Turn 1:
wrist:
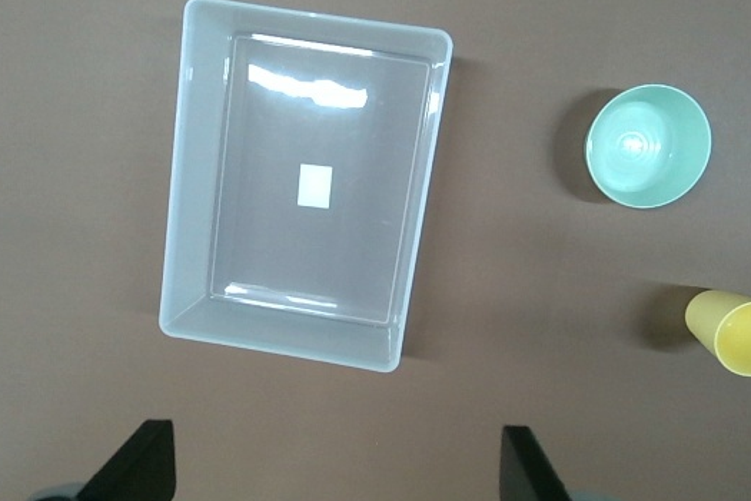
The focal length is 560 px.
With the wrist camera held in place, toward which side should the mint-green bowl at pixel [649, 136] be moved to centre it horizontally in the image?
left
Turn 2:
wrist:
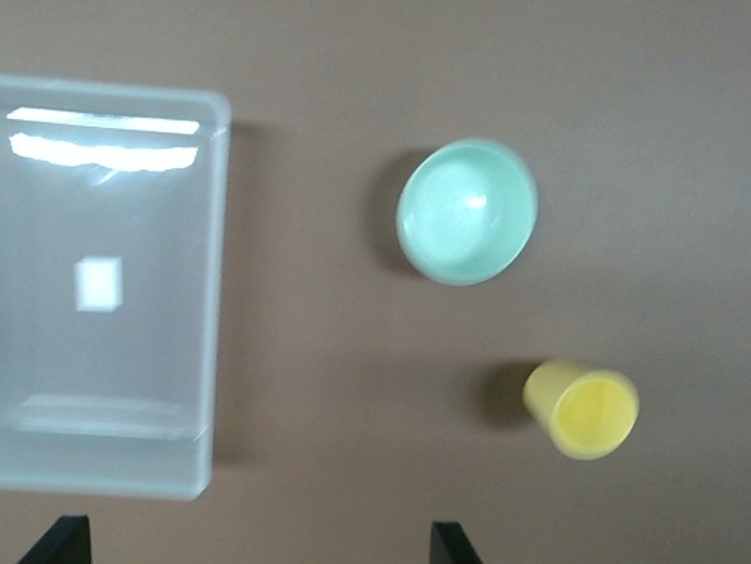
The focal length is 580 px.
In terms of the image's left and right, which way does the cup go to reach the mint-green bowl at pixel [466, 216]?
left
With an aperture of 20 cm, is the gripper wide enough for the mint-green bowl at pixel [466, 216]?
yes
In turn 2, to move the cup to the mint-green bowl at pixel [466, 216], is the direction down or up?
up
